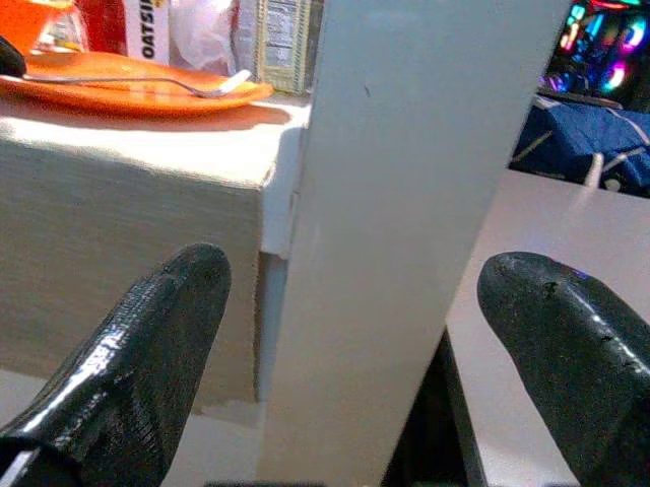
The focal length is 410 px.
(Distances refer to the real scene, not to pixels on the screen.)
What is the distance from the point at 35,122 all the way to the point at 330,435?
0.922ft

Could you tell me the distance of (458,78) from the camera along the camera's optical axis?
179 mm

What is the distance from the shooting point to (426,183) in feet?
0.661

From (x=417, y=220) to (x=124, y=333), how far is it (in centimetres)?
16.9

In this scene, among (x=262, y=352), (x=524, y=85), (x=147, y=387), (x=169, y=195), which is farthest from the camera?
(x=262, y=352)

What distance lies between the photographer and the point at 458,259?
0.716 ft

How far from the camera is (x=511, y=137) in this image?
187 mm

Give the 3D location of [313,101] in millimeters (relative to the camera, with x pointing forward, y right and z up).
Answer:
(190, -6, 62)

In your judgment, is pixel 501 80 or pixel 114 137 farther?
pixel 114 137

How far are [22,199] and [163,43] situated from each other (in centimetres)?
33.9

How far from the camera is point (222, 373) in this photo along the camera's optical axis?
0.277 metres

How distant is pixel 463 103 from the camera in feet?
0.601

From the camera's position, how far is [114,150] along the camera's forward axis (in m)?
0.219

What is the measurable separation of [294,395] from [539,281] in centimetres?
23.0

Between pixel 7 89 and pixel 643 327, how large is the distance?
37.6 centimetres

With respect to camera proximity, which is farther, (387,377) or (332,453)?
(332,453)

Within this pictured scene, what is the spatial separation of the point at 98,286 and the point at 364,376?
17.5cm

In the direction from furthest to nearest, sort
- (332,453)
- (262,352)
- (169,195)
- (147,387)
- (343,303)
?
(332,453) → (262,352) → (343,303) → (169,195) → (147,387)

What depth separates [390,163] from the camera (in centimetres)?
19.9

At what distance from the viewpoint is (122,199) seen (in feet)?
0.716

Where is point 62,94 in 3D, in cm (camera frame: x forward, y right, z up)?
(28.5, -18.4, 9.8)

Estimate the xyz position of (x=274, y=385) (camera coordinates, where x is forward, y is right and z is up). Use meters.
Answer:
(0.275, -0.034, -0.100)

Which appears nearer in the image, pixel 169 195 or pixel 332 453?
pixel 169 195
